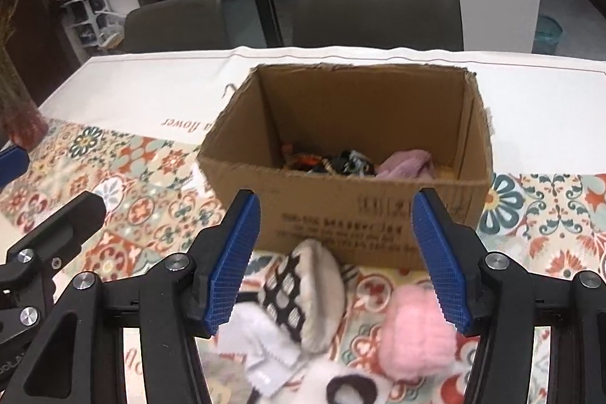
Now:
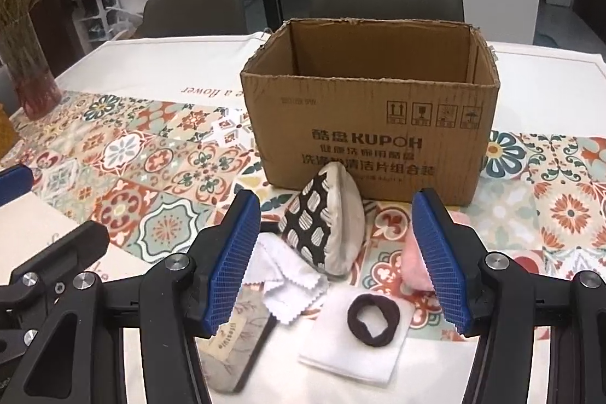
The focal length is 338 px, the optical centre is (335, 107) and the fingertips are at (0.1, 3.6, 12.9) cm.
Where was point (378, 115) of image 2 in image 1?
[351, 206]
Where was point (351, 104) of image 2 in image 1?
[320, 196]
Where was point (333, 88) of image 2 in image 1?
[297, 182]
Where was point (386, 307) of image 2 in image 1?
[362, 387]
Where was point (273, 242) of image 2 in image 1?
[253, 313]
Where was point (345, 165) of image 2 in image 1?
[321, 241]
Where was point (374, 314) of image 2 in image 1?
[350, 393]
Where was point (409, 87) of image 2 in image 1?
[383, 186]
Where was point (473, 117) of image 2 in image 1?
[459, 211]
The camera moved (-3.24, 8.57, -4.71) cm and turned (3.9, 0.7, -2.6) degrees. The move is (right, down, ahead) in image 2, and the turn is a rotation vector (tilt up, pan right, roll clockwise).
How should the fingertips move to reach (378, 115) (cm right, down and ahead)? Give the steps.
In image 1: (351, 206)
Lens distortion: small
With the camera's turn undone = (351, 206) rotated by (-3.9, -0.7, 2.6) degrees = (342, 232)
Disparity in y = 232 − 115 = 117 px
Pixels from centre = 232 − 107 = 125 px
Depth = (focal length × move down − pixels from centre × move ahead) ÷ disparity = (338 × 8.57 − 125 × (-4.71)) ÷ 117 = (2896.66 − (-588.75)) ÷ 117 = 3485.41 ÷ 117 = 29.8 cm
Right of the camera = (x − centre x) × depth ÷ focal length = (378 − 335) × 29.8 ÷ 338 = 3.8 cm
Down from the camera = (y − centre y) × depth ÷ focal length = (115 − 107) × 29.8 ÷ 338 = 0.7 cm
Offset = (right, down, depth) − fingertips = (3.8, 0.7, 29.8) − (0.1, 3.6, 12.9) = (3.7, -2.9, 16.9) cm
Would the fingertips close on that exact spot? no
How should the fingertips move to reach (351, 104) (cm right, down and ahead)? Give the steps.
In image 1: (320, 196)
Lens distortion: small
With the camera's turn undone = (320, 196) rotated by (-3.9, -0.7, 2.6) degrees = (311, 220)
Disparity in y = 220 − 104 = 116 px
Pixels from centre = 220 − 107 = 113 px
Depth = (focal length × move down − pixels from centre × move ahead) ÷ disparity = (338 × 8.57 − 113 × (-4.71)) ÷ 116 = (2896.66 − (-532.23)) ÷ 116 = 3428.89 ÷ 116 = 29.6 cm
Right of the camera = (x − centre x) × depth ÷ focal length = (351 − 335) × 29.6 ÷ 338 = 1.4 cm
Down from the camera = (y − centre y) × depth ÷ focal length = (104 − 107) × 29.6 ÷ 338 = -0.3 cm
Offset = (right, down, depth) − fingertips = (1.4, -0.3, 29.6) − (0.1, 3.6, 12.9) = (1.3, -3.9, 16.7) cm
Would the fingertips close on that exact spot? no
